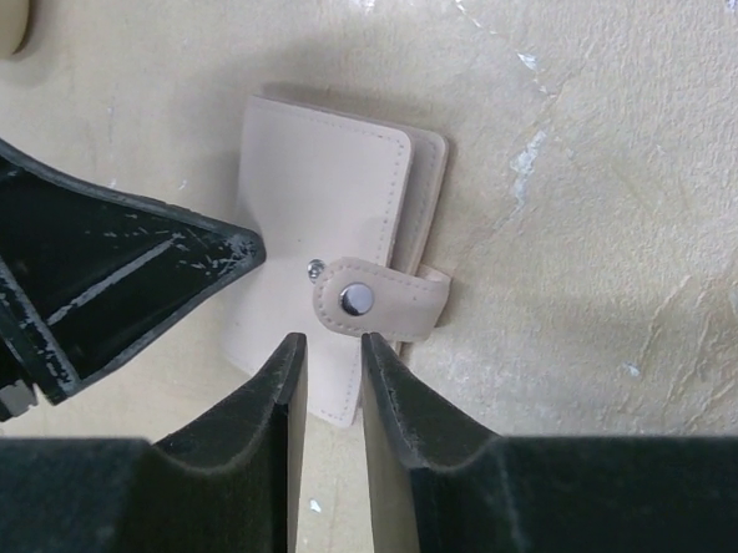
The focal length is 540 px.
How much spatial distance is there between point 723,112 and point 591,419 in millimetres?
87

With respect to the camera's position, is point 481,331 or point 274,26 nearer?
point 481,331

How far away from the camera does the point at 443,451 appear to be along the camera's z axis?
0.072 m

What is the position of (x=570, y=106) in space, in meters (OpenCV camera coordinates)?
(0.053, -0.045, 0.148)

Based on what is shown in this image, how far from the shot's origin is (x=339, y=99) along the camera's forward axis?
18.6cm

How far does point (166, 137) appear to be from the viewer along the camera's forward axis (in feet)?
0.782

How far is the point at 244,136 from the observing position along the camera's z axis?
0.202 metres

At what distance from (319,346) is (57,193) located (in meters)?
0.099

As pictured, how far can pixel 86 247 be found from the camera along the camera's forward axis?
15.9 centimetres

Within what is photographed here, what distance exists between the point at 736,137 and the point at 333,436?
0.164 metres

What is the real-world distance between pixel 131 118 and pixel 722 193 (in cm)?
23.4

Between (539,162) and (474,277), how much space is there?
0.039m

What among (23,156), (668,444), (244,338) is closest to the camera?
(668,444)

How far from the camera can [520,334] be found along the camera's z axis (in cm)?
16.6

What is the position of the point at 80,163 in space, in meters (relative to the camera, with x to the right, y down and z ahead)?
(-0.154, -0.060, 0.280)

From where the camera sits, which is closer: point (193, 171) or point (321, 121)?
point (321, 121)

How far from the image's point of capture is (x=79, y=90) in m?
0.268

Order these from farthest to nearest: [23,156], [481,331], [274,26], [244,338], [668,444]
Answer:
[244,338], [274,26], [481,331], [23,156], [668,444]

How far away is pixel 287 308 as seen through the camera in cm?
20.2

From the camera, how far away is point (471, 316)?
17.4 centimetres

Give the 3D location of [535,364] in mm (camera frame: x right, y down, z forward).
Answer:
(50, 27, 166)

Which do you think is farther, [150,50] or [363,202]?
[150,50]

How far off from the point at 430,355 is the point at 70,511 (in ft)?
0.525
